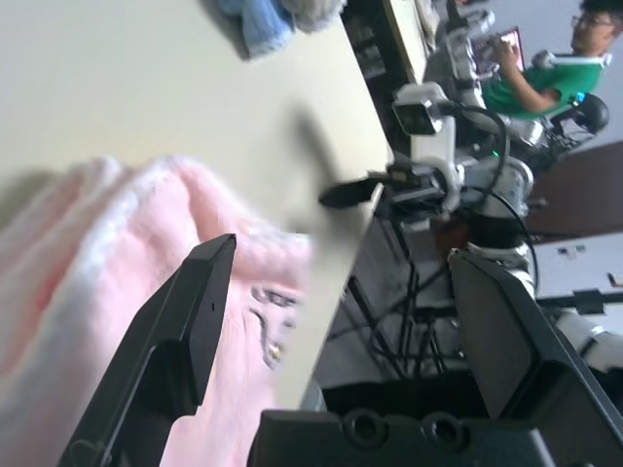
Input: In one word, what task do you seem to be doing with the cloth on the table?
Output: Folding
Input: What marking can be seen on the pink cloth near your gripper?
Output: Dark, curved line markings
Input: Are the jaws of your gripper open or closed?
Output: Open
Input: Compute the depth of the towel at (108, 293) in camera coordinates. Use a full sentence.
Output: Relative to the camera, the towel at (108, 293) sits at a depth of 15.3 cm.
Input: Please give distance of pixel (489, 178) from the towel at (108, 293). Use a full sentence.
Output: distance from pixel (489, 178) to the towel at (108, 293) is roughly 42.3 cm
